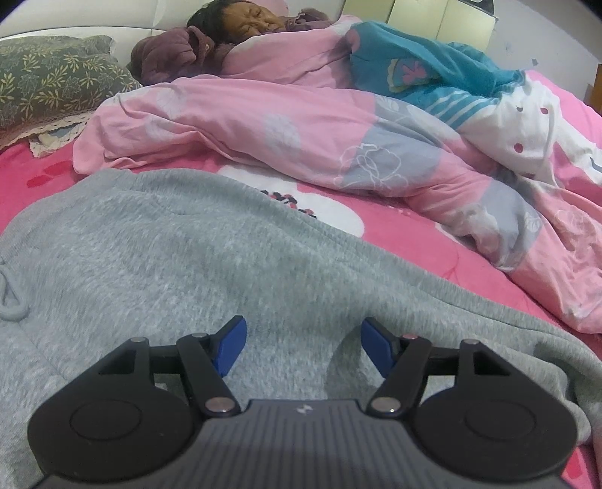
(1) Give the depth of the pink floral quilt at 263,124 relative to the camera.
(a) 59.3 cm (b) 31.3 cm
Solution: (b)
(2) What's the camera depth reading for the pink bed sheet at 433,256?
(a) 21.9 cm (b) 71.5 cm (c) 32.5 cm (d) 48.2 cm
Solution: (c)
(3) Can you tell if the teal blanket at 433,72 is closer to the camera than the grey knit garment at 188,256?
(a) No (b) Yes
Solution: (a)
(4) How far into the scene is the point at 171,178, counting from the camera?
(a) 40.4 cm (b) 12.4 cm (c) 22.4 cm
Solution: (c)
(5) does the point at 409,195 exceed 60 cm in distance from the camera
(a) No (b) Yes
Solution: (a)
(6) Estimate depth: the person at 169,56.
(a) 26.1 cm (b) 43.3 cm
Solution: (b)
(7) Depth estimate for the point at 150,148, please.
(a) 120.7 cm (b) 27.7 cm (c) 57.8 cm (d) 13.3 cm
Solution: (b)
(8) what depth is the point at 204,381 at
(a) 2.5 cm (b) 4.2 cm (c) 7.0 cm (d) 1.5 cm
Solution: (c)
